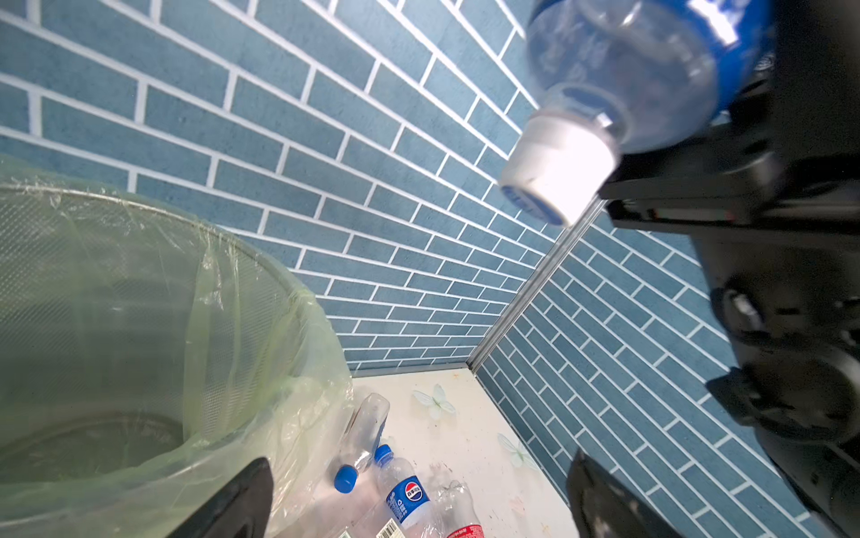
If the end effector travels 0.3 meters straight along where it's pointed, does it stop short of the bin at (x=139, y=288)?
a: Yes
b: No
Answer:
b
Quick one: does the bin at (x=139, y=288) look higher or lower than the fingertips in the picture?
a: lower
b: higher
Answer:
b
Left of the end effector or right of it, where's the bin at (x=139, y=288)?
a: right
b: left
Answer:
b
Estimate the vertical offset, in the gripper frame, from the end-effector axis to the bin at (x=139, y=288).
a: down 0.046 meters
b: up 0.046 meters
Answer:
a
